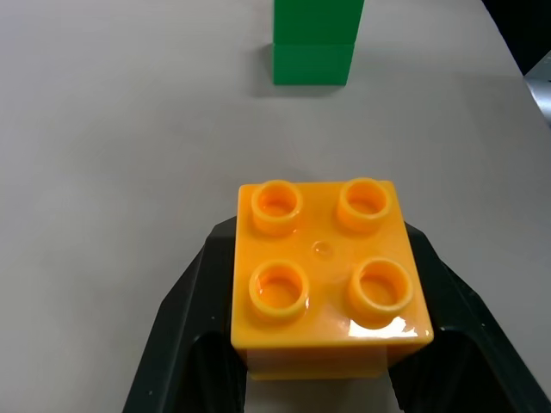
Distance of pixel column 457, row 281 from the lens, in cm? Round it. 7cm
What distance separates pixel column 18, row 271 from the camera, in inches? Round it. 4in
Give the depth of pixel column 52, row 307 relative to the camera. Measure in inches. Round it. 4in
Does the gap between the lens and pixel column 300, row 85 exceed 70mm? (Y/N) Y
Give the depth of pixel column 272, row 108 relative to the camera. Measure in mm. 136mm
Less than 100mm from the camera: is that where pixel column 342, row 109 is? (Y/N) N
